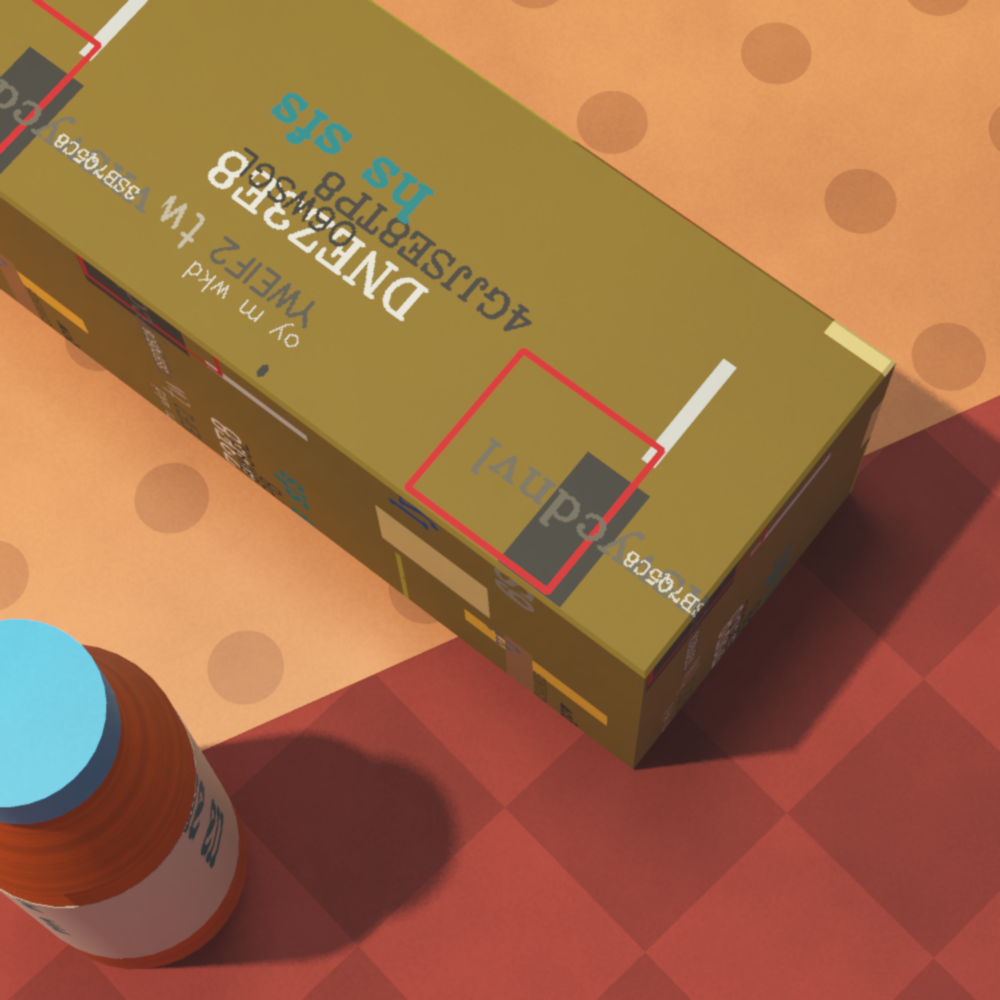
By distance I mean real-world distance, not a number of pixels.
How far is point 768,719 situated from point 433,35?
177 millimetres

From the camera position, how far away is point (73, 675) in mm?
369

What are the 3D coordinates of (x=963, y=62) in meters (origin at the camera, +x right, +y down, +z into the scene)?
(0.106, -0.100, 0.540)

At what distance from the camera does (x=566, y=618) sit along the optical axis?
0.423 metres

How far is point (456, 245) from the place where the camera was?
17.60 inches

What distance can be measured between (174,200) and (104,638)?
101 millimetres

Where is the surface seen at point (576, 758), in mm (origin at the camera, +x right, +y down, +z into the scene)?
(16, 53, 488)

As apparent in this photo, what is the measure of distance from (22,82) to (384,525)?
11.1 cm

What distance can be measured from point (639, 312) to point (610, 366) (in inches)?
0.48

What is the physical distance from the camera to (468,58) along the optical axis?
21.37 inches

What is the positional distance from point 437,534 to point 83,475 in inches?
4.29

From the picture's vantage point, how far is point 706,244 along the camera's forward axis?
1.463 ft

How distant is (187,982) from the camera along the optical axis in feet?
1.557

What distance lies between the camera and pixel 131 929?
1.426 feet

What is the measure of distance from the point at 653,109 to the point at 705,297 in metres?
0.108

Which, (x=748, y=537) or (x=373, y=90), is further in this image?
(x=373, y=90)

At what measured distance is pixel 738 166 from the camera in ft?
1.746

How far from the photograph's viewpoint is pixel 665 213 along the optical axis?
44.8 centimetres

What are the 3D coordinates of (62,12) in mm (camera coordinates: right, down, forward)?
(-86, -96, 466)

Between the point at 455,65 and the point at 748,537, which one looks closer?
the point at 748,537

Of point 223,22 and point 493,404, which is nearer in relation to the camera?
point 493,404
